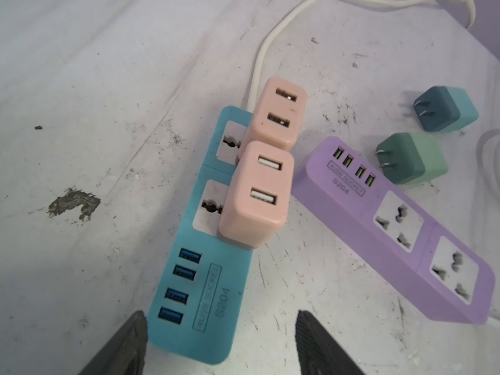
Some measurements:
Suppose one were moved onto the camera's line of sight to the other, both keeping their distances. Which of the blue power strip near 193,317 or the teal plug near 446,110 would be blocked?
the teal plug
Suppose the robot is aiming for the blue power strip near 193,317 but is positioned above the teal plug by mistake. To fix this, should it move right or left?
left
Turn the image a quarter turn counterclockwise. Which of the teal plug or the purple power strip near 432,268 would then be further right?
the purple power strip
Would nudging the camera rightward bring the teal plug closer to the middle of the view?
yes
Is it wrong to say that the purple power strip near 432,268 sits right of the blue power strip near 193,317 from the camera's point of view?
no
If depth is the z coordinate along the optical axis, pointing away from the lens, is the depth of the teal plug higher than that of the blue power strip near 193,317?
yes
